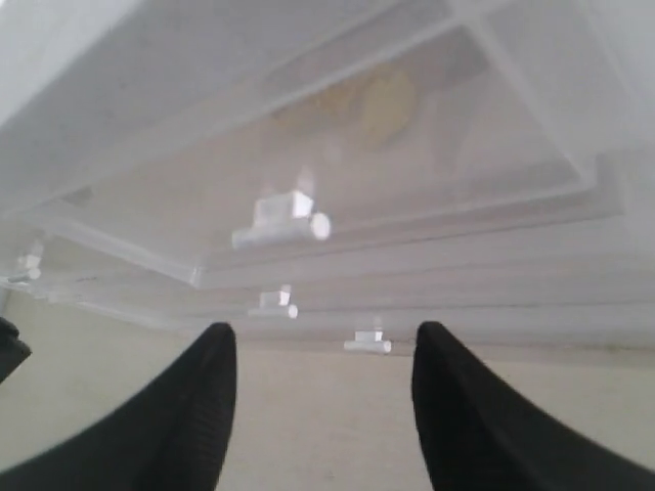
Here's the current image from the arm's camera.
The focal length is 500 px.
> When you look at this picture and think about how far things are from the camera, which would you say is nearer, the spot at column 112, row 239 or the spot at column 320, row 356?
The spot at column 112, row 239
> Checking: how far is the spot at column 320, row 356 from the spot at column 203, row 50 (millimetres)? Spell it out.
Three hundred millimetres
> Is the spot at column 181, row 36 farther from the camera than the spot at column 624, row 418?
Nope
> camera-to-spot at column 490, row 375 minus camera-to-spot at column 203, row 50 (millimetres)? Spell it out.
Twenty-two millimetres
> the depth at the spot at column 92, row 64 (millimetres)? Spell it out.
Seventy-three millimetres
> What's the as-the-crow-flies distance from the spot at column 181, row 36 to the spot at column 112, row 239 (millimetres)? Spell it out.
One hundred thirty-one millimetres
